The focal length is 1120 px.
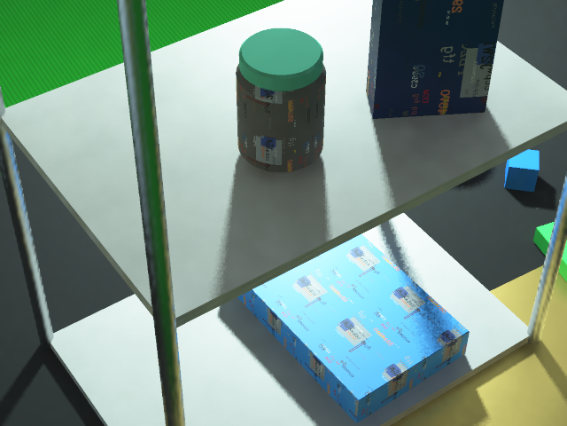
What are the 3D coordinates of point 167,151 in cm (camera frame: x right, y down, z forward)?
(-9.2, -4.9, 89.0)

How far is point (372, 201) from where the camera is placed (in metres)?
0.850

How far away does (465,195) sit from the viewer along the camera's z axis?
1.298 m

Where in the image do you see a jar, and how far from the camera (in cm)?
[281, 99], 81.6 cm

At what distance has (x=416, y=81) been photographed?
89.6cm

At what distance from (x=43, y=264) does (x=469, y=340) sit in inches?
18.25

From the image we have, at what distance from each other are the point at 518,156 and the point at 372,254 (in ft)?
0.816

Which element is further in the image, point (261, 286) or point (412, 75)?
point (261, 286)

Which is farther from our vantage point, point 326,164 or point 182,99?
point 182,99

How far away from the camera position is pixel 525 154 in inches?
51.11

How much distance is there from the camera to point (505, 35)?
1.526 m

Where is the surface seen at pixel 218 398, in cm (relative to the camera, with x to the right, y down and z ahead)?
(-6.3, 17.9, 107.5)

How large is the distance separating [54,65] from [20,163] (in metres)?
1.399

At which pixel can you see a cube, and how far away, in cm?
(523,171), 128.5 cm

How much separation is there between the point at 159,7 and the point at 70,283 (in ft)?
5.794

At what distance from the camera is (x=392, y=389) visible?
3.474ft

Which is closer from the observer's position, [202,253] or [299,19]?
[202,253]

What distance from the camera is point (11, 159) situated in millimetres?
954

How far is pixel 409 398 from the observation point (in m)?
1.077
